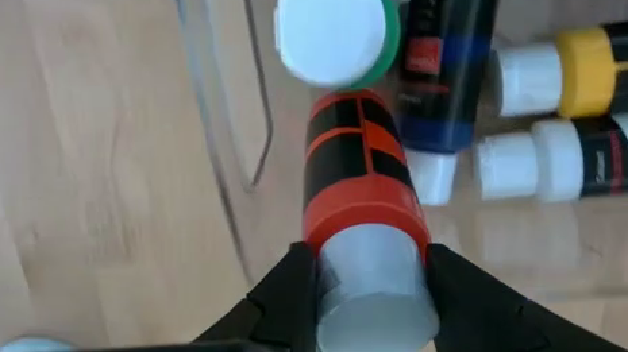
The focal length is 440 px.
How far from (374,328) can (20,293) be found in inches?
10.84

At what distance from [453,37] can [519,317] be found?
0.382ft

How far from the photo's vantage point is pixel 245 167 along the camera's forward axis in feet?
0.732

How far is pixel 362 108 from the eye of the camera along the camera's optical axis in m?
0.140

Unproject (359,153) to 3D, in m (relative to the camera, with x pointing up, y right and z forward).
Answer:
(0.006, 0.013, 0.119)

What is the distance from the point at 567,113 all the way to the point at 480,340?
0.123 metres

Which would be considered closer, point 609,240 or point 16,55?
point 609,240

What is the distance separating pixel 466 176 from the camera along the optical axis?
201 mm

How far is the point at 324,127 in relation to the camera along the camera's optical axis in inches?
5.39

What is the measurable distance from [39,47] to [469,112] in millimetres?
213

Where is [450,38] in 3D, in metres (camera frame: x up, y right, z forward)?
(0.050, 0.049, 0.156)

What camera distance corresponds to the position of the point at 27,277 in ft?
0.896

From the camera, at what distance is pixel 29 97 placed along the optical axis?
23.7 centimetres

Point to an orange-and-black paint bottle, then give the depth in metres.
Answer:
(359, 193), 0.104 metres

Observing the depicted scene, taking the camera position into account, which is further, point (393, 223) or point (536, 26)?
point (536, 26)

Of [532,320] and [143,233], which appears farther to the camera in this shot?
[143,233]

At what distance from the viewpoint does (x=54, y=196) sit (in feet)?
0.827

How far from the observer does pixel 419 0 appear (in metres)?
0.161
